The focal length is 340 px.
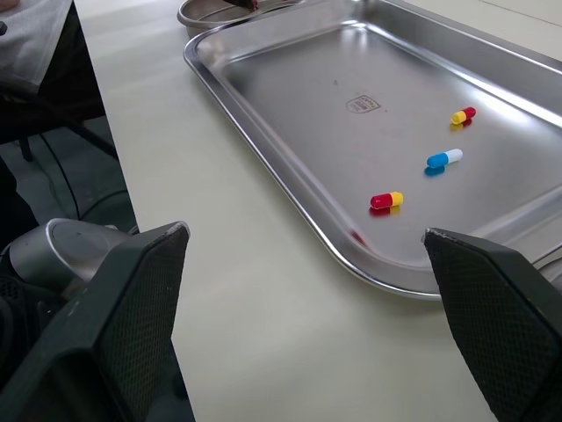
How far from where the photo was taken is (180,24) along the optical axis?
1.340 feet

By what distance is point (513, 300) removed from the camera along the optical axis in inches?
2.55

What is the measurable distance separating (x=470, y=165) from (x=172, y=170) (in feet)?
0.632

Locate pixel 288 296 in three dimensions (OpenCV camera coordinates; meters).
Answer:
(0.003, 0.039, 0.163)

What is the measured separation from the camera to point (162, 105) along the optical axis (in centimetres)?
29.1

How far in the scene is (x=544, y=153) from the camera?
211mm

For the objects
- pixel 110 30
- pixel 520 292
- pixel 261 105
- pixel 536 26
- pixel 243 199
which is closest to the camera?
pixel 520 292

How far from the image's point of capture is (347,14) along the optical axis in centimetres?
34.2

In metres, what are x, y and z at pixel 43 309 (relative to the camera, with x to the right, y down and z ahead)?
(-0.188, 0.074, 0.268)

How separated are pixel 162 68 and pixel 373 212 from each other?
267 millimetres

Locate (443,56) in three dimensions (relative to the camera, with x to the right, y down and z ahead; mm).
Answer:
(139, -135, 289)

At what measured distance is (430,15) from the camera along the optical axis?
0.986 ft

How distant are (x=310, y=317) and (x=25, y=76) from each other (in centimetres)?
100.4

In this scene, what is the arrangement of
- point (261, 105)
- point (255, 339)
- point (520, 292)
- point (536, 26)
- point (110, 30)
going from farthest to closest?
point (110, 30) > point (536, 26) > point (261, 105) > point (255, 339) > point (520, 292)

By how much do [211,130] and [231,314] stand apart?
15.1 centimetres

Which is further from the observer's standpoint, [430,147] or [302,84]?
[302,84]

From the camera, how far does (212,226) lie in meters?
0.197

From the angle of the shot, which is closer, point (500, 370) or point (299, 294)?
point (500, 370)

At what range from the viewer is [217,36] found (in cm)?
30.5

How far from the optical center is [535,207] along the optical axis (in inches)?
7.19

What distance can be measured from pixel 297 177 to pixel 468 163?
11.2 centimetres

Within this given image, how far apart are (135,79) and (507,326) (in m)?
0.353

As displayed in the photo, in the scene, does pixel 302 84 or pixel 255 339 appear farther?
pixel 302 84
